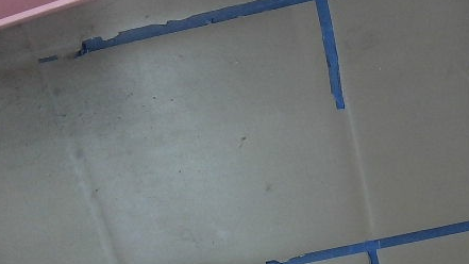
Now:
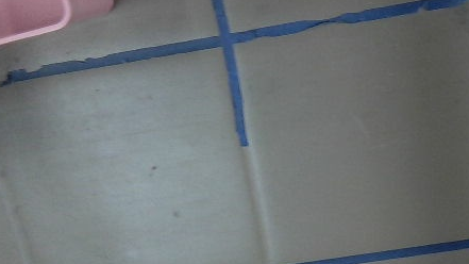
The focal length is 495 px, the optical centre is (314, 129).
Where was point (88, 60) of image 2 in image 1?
[170, 22]
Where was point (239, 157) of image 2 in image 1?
[335, 121]
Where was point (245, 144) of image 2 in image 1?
[341, 106]
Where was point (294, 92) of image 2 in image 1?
[393, 45]
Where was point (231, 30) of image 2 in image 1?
out of view
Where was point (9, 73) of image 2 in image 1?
[83, 43]
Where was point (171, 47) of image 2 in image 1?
[261, 4]
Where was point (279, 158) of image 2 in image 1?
[377, 119]
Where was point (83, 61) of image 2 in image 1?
[164, 24]
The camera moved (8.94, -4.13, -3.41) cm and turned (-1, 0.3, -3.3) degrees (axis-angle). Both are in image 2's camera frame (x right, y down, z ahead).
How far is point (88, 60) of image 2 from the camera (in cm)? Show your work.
Same point in image 1: (170, 22)
Lens distortion: small
Without the rotation = (170, 22) rotated by (1, -0.3, 3.3) degrees = (173, 5)
Disparity in x = 173 − 88 = 85 px
Pixels from centre = 173 − 314 = -141 px
Depth = (focal length × move right − pixels from centre × move ahead) ÷ disparity = (495 × 8.94 − (-141) × (-3.41)) ÷ 85 = (4425.3 − 480.81) ÷ 85 = 3944.49 ÷ 85 = 46.4 cm
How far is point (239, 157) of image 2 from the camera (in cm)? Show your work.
Same point in image 1: (335, 121)
Lens distortion: small
Without the rotation = (335, 121) rotated by (1, -0.3, 3.3) degrees = (333, 114)
Disparity in x = 333 − 239 = 94 px
Pixels from centre = 333 − 314 = 19 px
Depth = (focal length × move right − pixels from centre × move ahead) ÷ disparity = (495 × 8.94 − 19 × (-3.41)) ÷ 94 = (4425.3 − (-64.79)) ÷ 94 = 4490.09 ÷ 94 = 47.8 cm
